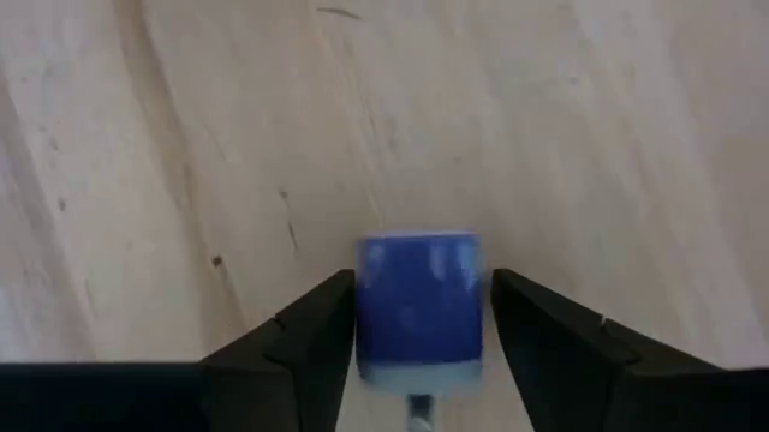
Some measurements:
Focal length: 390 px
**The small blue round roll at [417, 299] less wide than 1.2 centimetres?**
No.

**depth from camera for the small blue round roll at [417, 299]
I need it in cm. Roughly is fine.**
~8 centimetres.

